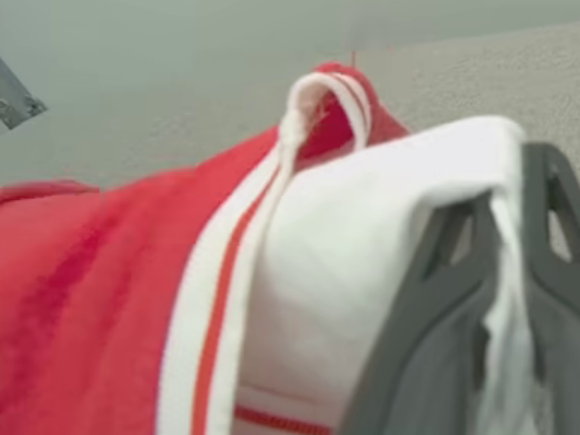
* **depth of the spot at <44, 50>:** 43 inches.
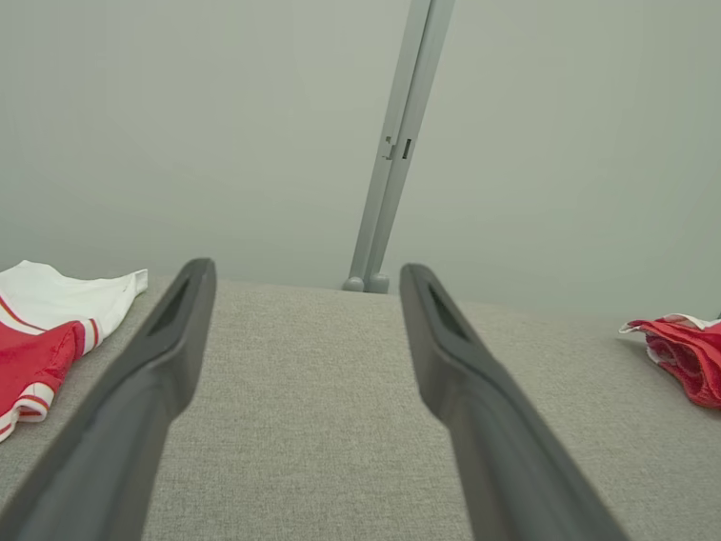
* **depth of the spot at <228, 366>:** 13 inches.
